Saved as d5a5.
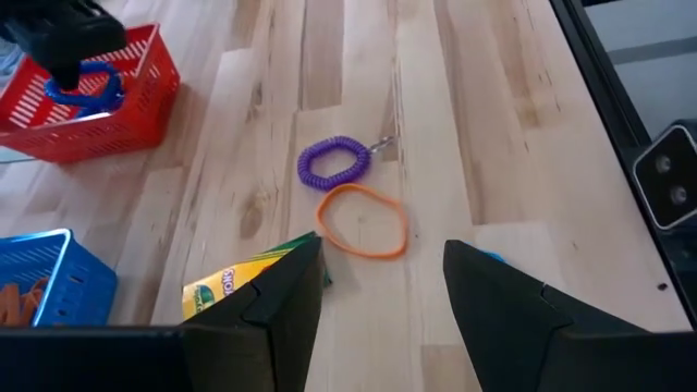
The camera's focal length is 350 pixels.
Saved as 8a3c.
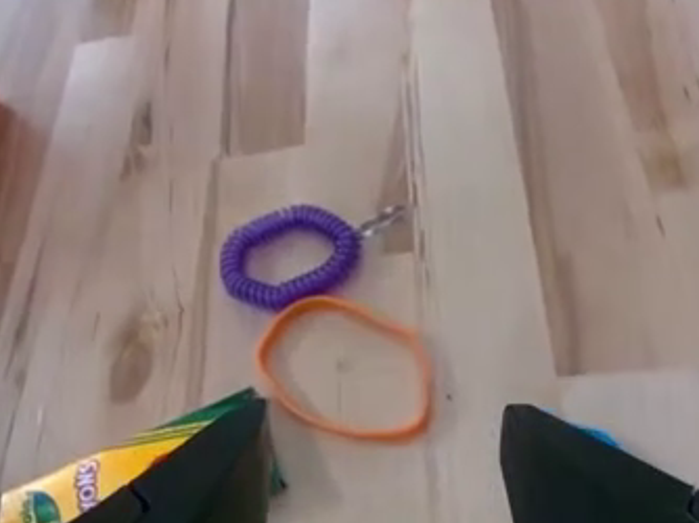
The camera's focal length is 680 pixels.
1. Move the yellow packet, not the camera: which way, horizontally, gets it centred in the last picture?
right
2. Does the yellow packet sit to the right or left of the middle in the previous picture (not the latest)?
left
